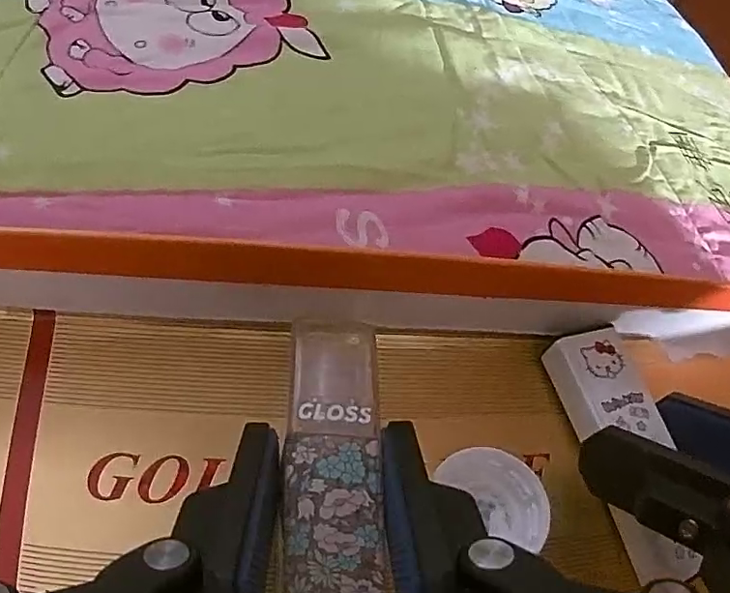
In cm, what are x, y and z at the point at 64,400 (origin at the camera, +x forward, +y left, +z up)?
(12.7, 7.1, -2.5)

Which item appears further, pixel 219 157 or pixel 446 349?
pixel 219 157

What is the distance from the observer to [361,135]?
0.20 meters

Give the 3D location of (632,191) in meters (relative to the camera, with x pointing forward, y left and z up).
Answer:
(0.226, -0.112, 0.043)

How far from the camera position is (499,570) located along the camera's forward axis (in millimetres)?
77

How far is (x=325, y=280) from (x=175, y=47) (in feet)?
0.44

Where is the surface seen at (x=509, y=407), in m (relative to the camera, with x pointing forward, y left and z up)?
(0.155, -0.039, -0.030)

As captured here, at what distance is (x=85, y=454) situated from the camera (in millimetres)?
121

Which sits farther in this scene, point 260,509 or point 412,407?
point 412,407

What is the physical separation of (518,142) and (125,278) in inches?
6.21

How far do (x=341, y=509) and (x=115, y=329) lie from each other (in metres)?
0.07

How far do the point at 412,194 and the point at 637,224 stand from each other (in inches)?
3.74

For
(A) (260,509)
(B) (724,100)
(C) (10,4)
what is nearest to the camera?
(A) (260,509)

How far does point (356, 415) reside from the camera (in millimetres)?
121

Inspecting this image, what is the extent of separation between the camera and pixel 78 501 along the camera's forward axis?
115mm

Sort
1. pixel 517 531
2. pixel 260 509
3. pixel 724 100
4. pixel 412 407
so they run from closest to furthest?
1. pixel 260 509
2. pixel 517 531
3. pixel 412 407
4. pixel 724 100

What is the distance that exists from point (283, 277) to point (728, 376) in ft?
0.51

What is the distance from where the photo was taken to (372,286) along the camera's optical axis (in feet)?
0.46

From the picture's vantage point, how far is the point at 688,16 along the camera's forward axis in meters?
0.63

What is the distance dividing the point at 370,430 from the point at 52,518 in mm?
73

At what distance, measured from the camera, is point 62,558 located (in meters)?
0.11

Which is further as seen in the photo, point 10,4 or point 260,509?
point 10,4

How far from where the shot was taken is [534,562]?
0.08 metres
